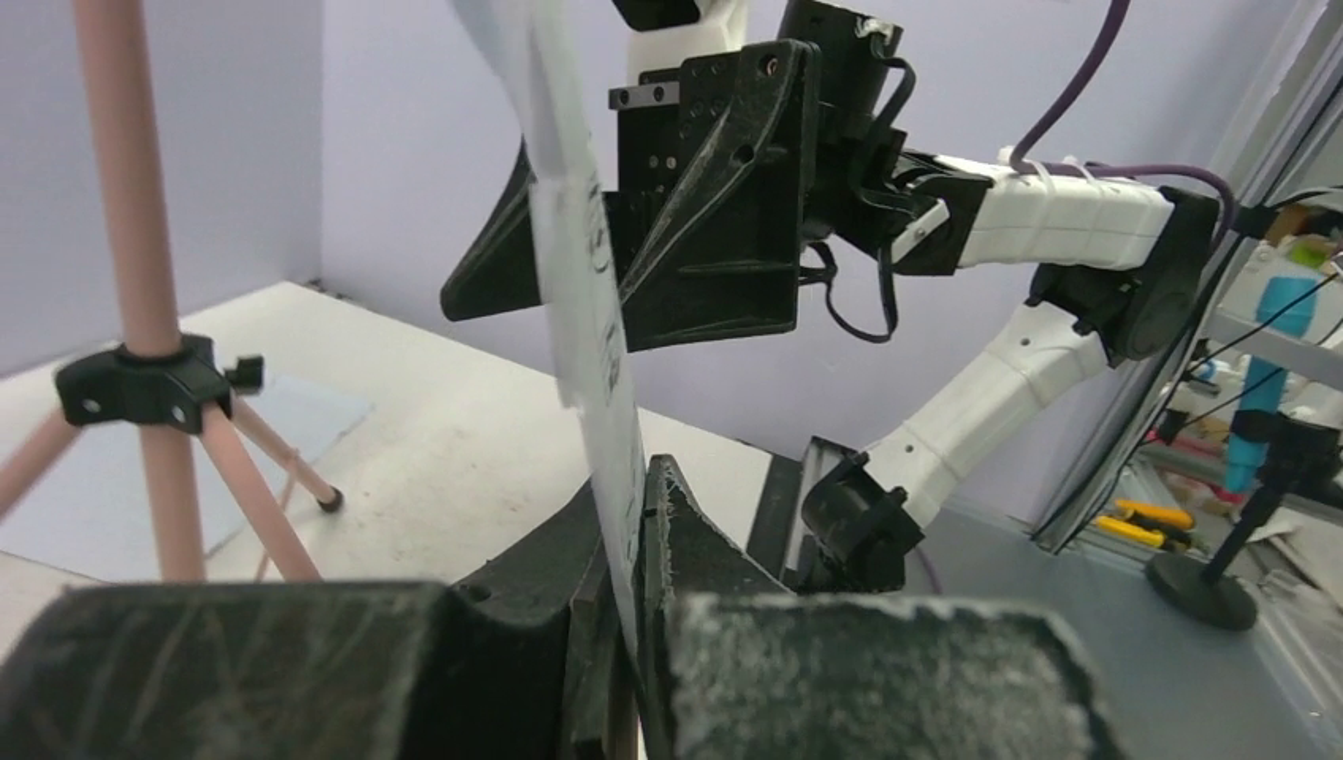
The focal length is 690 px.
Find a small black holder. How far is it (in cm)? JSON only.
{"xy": [1196, 585], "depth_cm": 76.7}
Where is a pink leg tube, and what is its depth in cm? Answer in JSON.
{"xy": [220, 442], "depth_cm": 28.7}
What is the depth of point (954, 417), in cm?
52.9
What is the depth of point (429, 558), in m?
0.569
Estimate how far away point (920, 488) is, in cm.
52.4
